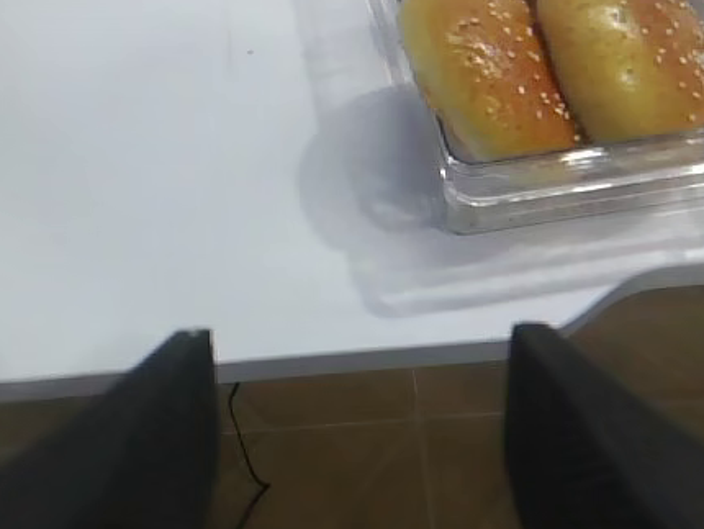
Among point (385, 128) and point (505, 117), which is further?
point (385, 128)

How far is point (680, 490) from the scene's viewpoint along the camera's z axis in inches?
2.90

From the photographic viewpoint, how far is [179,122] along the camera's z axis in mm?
353

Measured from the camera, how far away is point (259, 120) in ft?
1.16

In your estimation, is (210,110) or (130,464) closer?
(130,464)

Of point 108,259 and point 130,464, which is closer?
point 130,464

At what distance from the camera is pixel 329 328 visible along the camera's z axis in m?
0.30

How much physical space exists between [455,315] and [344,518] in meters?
0.83

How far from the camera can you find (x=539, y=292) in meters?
0.31

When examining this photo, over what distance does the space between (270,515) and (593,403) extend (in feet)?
3.42

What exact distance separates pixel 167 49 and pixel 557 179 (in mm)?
197

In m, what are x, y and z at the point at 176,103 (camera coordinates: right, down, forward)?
(-0.079, -0.072, 0.358)

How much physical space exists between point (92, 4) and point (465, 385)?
0.88 m

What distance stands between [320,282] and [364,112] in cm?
9.0

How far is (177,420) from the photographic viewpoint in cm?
9.9

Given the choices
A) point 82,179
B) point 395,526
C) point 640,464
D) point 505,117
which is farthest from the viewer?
point 395,526

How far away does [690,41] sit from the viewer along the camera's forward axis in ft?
0.98

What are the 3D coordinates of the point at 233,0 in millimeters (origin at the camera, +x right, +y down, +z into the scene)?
(-59, -130, 392)

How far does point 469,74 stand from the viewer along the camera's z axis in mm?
287

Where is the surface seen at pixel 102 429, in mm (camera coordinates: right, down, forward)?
(-27, 18, 88)

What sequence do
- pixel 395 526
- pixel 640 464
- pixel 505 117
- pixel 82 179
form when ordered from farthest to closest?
pixel 395 526 → pixel 82 179 → pixel 505 117 → pixel 640 464

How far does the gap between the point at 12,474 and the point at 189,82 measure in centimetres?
30.7

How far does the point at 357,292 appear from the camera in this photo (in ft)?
1.02
